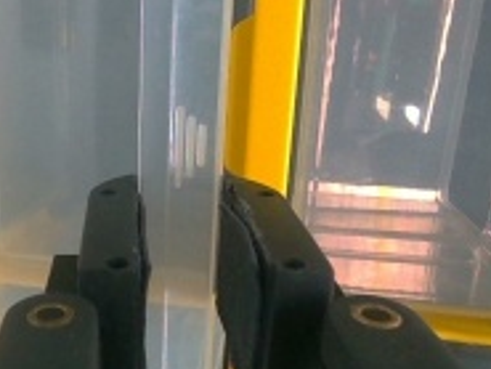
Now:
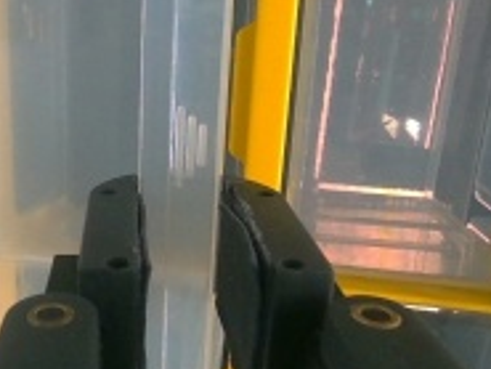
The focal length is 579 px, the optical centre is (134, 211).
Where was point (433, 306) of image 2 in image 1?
[461, 343]
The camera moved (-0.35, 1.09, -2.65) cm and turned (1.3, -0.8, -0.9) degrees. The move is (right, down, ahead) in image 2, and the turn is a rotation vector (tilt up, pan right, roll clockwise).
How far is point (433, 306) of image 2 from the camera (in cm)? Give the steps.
Same point in image 1: (461, 343)
Lens distortion: small
Corrected for the turn = (461, 343) rotated by (-1.3, 0.8, 0.9) degrees = (471, 363)
Shift in y = 363 - 306 = 57 px
Pixels from centre = 363 - 211 = 152 px
Depth = (focal length * move down - pixels from centre * move ahead) / shift = (579 * 1.09 - 152 * (-2.65)) / 57 = (631.11 - (-402.8)) / 57 = 1033.91 / 57 = 18.1 cm
